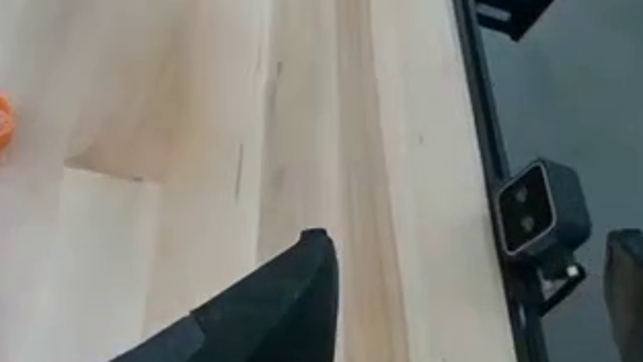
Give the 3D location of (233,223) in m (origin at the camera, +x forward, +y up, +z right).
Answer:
(0.333, -0.020, -0.041)

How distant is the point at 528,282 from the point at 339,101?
0.501 ft

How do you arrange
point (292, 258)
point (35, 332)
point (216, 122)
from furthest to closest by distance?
1. point (216, 122)
2. point (35, 332)
3. point (292, 258)

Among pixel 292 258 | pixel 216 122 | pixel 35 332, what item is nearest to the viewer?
pixel 292 258

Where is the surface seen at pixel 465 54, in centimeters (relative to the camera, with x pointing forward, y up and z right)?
(46.7, 9.1, 10.4)

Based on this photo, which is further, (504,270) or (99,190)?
(504,270)

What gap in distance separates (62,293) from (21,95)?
101mm

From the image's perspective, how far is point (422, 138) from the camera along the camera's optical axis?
408 mm

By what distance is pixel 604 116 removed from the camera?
6.370ft

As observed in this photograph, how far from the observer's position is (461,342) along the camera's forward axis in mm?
341

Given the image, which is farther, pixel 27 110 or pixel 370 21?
pixel 370 21

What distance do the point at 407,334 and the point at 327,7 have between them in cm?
22.3

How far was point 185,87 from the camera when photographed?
366mm

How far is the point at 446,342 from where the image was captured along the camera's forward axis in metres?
0.338

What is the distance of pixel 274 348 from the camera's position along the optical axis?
0.247ft

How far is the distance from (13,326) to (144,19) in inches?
7.05

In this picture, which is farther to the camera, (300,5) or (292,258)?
(300,5)

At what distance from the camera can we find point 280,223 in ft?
1.121

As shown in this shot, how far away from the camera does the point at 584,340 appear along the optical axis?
1456 mm

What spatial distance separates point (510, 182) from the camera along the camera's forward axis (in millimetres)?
374

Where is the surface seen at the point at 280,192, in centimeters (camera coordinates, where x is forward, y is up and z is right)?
(35.1, -0.6, -2.0)

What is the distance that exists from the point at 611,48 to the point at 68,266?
7.298 ft

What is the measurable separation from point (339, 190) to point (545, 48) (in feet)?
6.012
